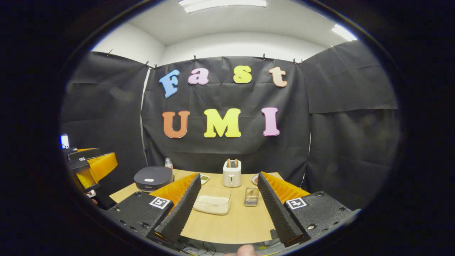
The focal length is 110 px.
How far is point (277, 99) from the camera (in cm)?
108.3
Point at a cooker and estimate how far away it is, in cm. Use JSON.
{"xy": [153, 178], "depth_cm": 44.6}
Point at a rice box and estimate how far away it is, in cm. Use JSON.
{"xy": [213, 204], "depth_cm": 44.2}
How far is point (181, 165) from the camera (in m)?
1.093
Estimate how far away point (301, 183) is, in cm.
105.7
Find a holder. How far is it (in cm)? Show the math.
Location: (232, 174)
Opposite edges: (222, 173), (241, 173)
Size in pixels = 241 - 222 = 19 px
Actual size ≈ 12.4 cm
Distance = focal length · actual size / size in pixels = 110 · 12.4 / 19 = 71.8 cm
